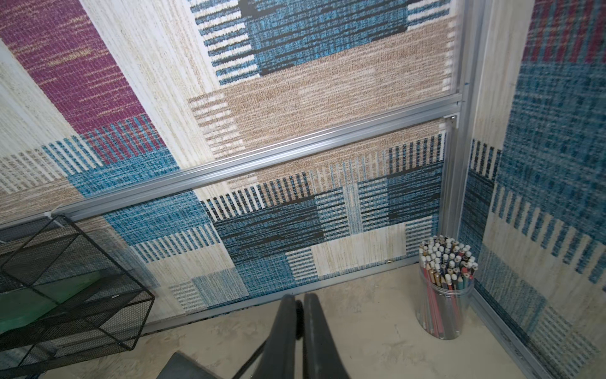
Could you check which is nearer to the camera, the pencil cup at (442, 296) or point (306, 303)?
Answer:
It looks like point (306, 303) is nearer.
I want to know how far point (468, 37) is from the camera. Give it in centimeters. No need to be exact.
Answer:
About 34cm.
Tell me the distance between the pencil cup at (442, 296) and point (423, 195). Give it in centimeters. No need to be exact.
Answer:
Around 23cm, point to point.
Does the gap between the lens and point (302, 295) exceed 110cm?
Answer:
Nope
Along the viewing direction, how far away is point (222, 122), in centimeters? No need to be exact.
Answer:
About 40cm.
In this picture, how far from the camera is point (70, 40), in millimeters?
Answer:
Around 320mm.
